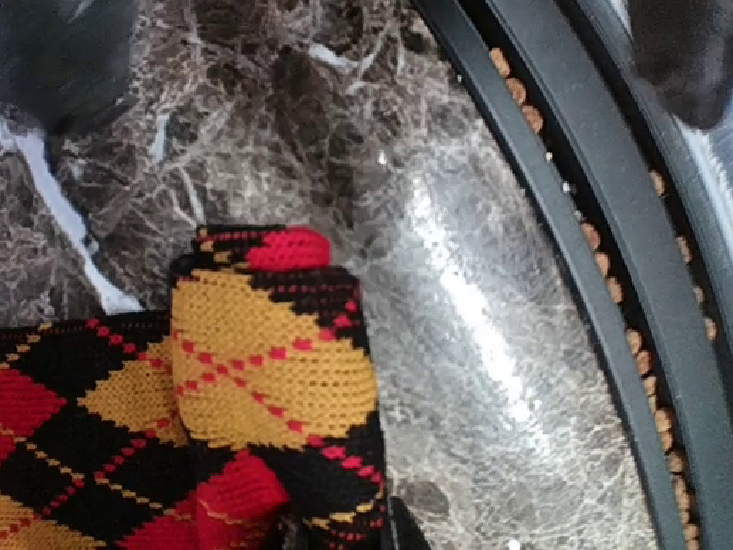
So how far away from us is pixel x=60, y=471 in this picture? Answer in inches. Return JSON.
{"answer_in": 3.5}
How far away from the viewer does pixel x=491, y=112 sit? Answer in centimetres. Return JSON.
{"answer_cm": 11.1}
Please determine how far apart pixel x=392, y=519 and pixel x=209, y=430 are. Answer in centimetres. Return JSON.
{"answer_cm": 3.5}
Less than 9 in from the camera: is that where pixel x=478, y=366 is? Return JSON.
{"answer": true}
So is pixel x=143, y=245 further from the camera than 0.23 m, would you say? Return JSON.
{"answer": false}
